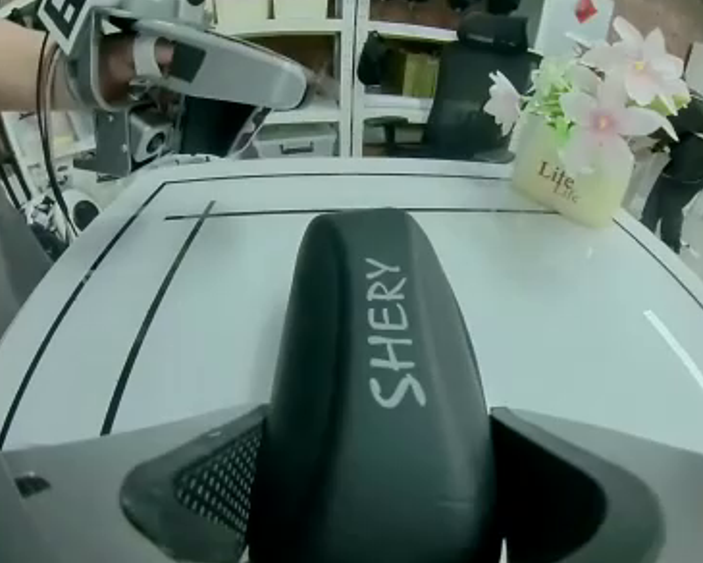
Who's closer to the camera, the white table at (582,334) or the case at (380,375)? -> the case
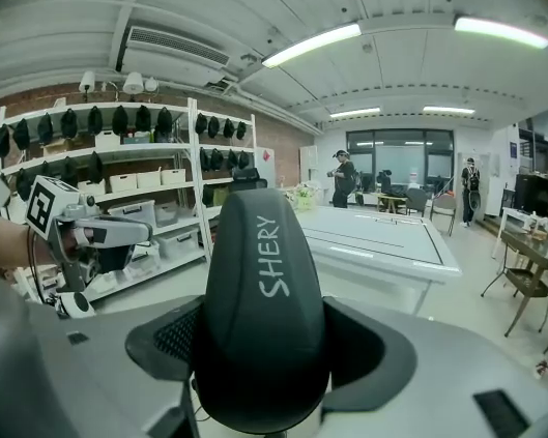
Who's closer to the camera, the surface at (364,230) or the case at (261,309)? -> the case at (261,309)
